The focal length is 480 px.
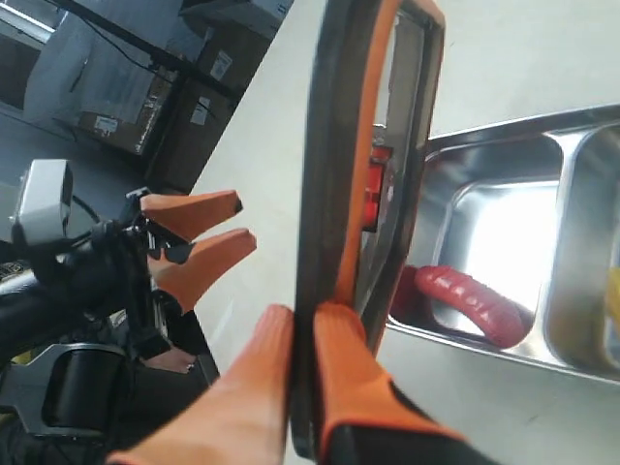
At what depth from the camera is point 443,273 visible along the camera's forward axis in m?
0.351

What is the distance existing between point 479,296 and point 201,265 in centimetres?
19.3

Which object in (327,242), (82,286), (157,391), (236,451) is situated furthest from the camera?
(157,391)

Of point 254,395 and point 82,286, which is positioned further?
point 82,286

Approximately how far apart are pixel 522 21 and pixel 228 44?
1625 mm

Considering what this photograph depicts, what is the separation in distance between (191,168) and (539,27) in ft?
5.227

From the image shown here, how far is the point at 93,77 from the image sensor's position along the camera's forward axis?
1.793 meters

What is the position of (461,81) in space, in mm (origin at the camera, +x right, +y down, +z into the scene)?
(144, -123, 454)

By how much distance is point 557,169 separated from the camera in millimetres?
323

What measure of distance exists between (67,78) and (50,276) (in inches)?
69.06

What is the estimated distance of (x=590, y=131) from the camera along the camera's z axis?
0.277m

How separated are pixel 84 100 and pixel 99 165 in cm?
33.3

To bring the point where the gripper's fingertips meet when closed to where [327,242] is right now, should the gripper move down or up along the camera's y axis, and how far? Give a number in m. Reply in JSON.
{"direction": "up", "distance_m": 0.025}

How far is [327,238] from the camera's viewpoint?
0.108m

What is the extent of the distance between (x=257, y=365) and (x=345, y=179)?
0.044 m

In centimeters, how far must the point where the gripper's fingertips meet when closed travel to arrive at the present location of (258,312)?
47.5

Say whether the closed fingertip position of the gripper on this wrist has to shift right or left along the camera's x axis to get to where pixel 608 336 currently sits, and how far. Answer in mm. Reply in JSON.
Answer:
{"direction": "right", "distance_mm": 170}

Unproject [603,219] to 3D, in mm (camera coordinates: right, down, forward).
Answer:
(175, 4, 286)

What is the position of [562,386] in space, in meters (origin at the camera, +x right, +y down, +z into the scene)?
(0.149, 0.102, 0.283)

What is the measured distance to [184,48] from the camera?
7.284 ft

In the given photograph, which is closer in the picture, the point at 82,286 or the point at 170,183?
the point at 82,286

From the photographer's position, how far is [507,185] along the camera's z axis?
1.194 ft

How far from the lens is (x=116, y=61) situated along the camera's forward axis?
5.873 ft

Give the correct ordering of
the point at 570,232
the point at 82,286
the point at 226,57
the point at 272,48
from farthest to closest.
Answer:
the point at 226,57, the point at 272,48, the point at 82,286, the point at 570,232

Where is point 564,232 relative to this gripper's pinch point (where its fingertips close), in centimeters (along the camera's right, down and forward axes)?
(14.4, -2.0, 15.1)

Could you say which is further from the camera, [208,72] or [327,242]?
[208,72]

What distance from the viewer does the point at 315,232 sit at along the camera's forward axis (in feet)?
0.352
